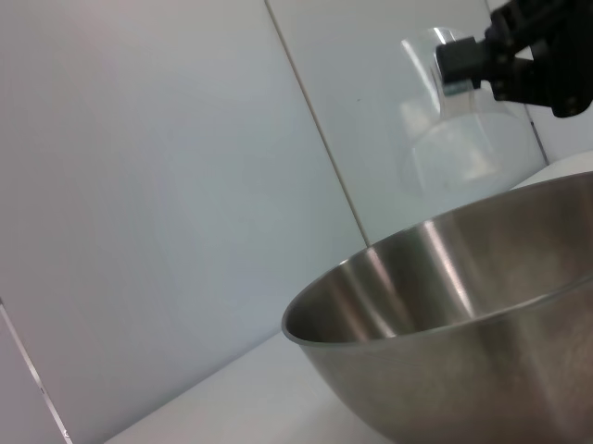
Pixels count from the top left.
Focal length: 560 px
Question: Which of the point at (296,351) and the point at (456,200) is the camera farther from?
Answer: The point at (456,200).

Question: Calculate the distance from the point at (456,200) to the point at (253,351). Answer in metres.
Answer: ~0.382 meters.

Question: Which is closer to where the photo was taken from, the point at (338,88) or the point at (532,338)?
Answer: The point at (532,338).

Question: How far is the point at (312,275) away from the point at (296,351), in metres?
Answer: ~0.139 meters.

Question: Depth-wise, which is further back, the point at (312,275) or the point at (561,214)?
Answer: The point at (312,275).

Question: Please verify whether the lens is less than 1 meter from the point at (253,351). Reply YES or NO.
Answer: YES.

